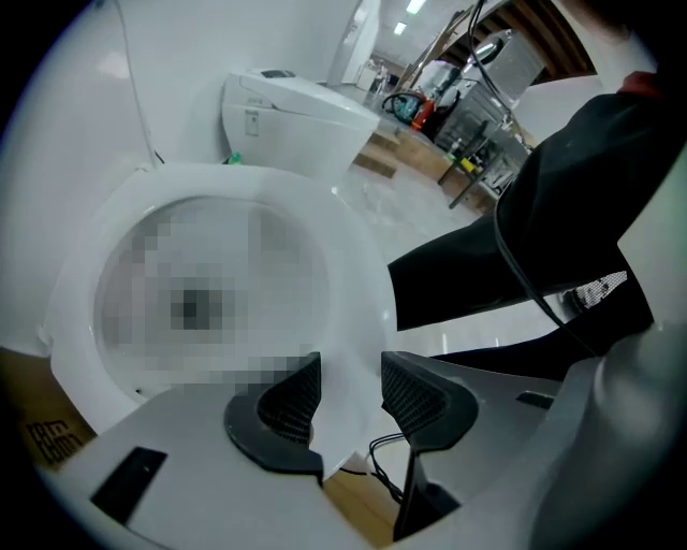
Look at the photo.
Pixel column 477, row 335 has a depth from the camera of 0.81 meters.
The z-distance from the camera to pixel column 435, row 162 is 1.33 meters.
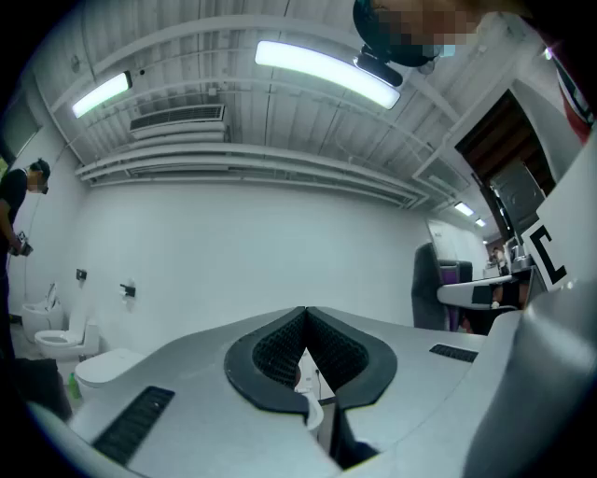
Pixel column 359, row 113 has a depth from the camera of 1.19 meters.
The z-distance from the camera to pixel column 226, row 138 is 1.24 meters.
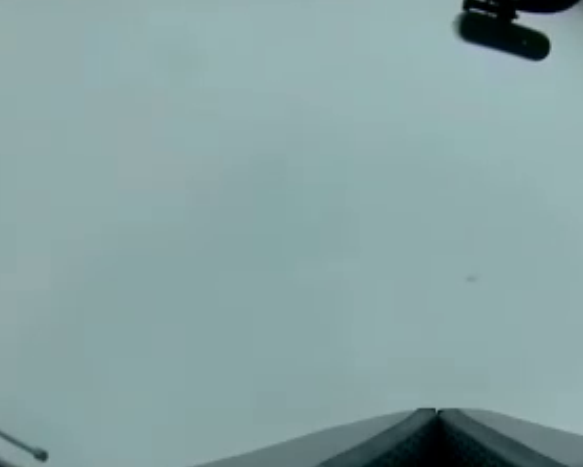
Pixel column 352, row 32 has a depth from the camera of 0.76 meters.
The z-distance from the camera to pixel column 259, row 202 is 0.57 meters.
